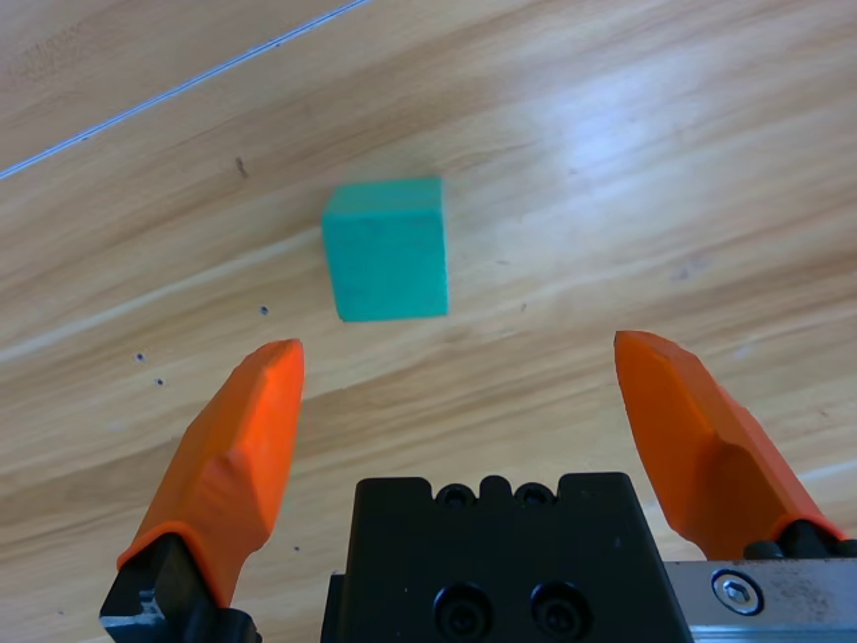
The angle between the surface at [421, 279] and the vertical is 88 deg.
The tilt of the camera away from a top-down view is 30 deg.
